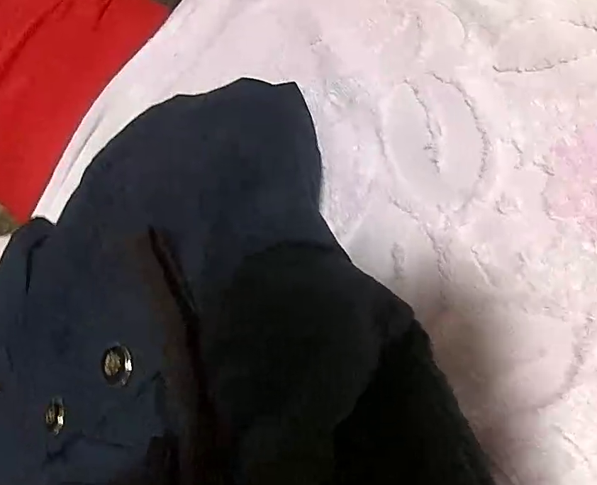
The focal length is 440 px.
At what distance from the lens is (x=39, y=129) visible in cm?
50.6

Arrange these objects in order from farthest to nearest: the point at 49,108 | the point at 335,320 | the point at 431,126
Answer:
1. the point at 49,108
2. the point at 431,126
3. the point at 335,320

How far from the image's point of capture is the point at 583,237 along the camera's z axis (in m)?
0.10

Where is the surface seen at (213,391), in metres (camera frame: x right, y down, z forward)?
(-0.022, 0.040, 0.110)

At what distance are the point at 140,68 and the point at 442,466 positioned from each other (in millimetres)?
435

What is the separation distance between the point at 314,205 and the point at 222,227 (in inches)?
1.30

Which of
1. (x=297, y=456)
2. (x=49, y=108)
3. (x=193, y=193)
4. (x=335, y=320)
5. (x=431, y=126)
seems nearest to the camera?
(x=297, y=456)

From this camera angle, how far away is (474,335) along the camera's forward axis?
10.8 centimetres

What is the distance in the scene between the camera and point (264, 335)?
118mm

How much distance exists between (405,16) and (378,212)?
0.325ft

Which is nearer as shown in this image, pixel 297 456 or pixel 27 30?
pixel 297 456

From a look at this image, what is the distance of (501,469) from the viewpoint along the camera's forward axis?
0.09m

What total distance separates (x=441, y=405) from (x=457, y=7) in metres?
0.15

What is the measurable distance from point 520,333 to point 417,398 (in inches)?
1.25

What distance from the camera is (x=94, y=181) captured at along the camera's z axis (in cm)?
22.0

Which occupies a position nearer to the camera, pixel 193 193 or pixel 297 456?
pixel 297 456

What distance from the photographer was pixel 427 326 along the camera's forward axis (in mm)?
118

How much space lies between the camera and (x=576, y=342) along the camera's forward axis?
8.9 cm

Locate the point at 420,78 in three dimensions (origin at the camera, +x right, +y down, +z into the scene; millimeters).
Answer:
(47, -63, 154)

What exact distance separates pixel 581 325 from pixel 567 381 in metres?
0.01

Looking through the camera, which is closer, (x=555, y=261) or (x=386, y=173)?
(x=555, y=261)

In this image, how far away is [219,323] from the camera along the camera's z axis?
4.99 inches

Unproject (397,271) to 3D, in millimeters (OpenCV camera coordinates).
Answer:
(30, 8, 130)
